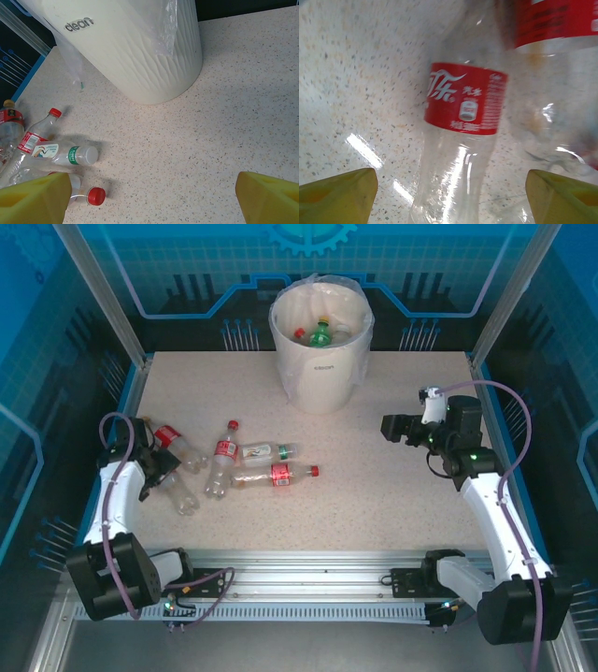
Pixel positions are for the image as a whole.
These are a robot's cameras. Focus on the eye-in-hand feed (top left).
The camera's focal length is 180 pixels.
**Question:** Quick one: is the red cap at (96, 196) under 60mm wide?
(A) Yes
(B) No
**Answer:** A

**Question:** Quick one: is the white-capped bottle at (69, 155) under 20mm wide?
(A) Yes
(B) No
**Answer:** B

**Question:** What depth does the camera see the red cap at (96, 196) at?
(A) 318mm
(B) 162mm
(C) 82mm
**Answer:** A

